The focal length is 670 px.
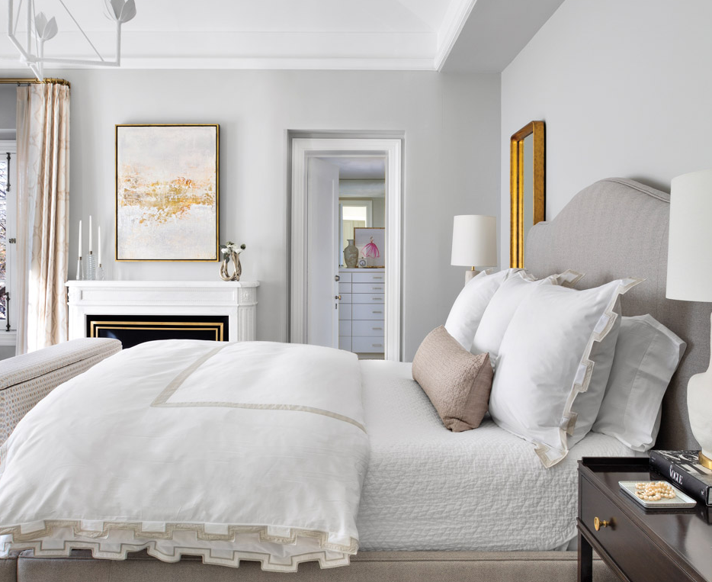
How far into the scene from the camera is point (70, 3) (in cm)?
430

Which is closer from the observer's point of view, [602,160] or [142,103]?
[602,160]

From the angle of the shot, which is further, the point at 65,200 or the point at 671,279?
the point at 65,200

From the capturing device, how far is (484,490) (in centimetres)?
176

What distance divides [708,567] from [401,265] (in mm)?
3862

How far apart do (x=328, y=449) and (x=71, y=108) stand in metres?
3.95

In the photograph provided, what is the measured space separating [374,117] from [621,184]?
254cm

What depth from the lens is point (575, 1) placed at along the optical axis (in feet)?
10.8

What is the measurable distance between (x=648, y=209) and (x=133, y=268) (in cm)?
348

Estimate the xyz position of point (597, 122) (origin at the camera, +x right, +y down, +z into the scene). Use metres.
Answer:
(1.01, -0.72, 3.03)

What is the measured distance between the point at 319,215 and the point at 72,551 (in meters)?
3.72

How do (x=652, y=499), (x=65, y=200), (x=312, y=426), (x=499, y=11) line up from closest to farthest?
(x=652, y=499), (x=312, y=426), (x=499, y=11), (x=65, y=200)

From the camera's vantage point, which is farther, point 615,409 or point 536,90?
point 536,90

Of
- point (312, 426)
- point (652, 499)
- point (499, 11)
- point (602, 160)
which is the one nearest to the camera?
point (652, 499)

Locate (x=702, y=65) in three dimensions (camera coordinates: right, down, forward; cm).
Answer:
(103, -68, 219)

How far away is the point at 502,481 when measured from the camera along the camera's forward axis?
1.76 meters

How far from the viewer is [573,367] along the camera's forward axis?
6.05ft

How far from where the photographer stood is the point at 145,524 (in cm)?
155

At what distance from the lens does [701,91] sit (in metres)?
2.20

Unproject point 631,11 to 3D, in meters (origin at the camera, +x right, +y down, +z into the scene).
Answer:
(1.03, -1.06, 2.71)

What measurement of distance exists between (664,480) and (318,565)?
2.65 feet

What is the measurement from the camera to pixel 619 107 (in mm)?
2803

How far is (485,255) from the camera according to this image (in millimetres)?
3887
